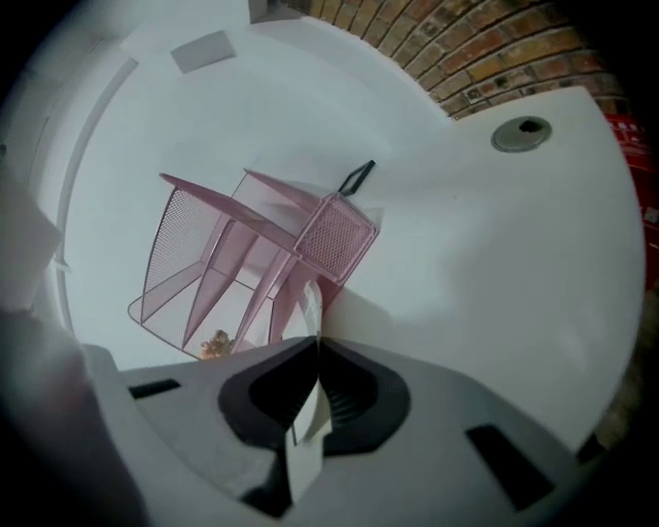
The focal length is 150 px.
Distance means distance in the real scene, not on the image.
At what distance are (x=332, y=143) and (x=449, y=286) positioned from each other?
56.8 cm

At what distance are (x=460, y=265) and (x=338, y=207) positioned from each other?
0.442 ft

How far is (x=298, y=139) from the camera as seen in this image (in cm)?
43.0

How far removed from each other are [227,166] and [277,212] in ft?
0.758

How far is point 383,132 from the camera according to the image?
16.11 inches

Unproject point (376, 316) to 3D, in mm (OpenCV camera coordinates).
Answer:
(45, 48, 131)

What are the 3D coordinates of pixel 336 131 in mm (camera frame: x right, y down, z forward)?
(36, -461, 446)

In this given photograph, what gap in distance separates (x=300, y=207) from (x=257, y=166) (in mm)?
195

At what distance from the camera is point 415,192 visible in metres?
0.169

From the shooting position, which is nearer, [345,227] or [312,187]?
[345,227]

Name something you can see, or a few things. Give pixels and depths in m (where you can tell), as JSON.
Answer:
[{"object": "notebook", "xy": [307, 310]}, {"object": "organizer", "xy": [258, 248], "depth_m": 0.486}]

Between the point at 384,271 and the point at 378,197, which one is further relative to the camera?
the point at 378,197

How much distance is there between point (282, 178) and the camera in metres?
0.457

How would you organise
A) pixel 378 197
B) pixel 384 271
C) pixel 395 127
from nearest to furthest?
pixel 384 271 → pixel 378 197 → pixel 395 127

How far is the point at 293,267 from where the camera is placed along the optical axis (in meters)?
0.481

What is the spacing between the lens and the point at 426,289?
102 mm

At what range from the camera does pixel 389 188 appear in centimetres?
23.2

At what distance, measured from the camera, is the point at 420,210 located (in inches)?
5.82
